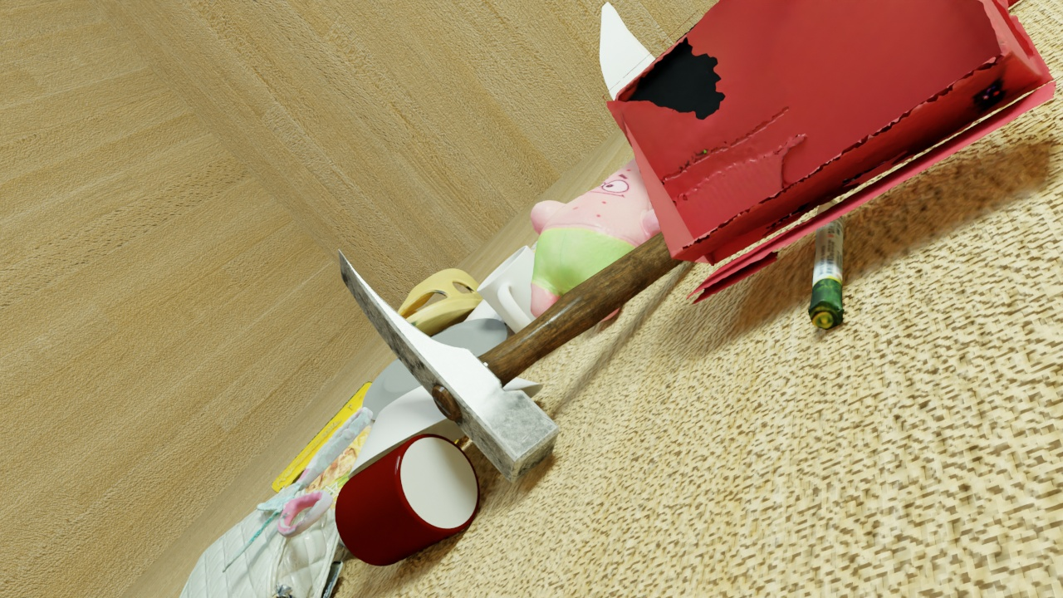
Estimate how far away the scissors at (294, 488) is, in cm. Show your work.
Edges: (373, 417), (224, 566)
Physical size across the line of sight ≈ 17.3 cm
Size in the image = sqrt((373 - 224)^2 + (566 - 417)^2) = 211 px
Focal length ≈ 760 px
Distance from the camera = focal length * physical size / size in the image = 760 * 17.3 / 211 = 62.3 cm
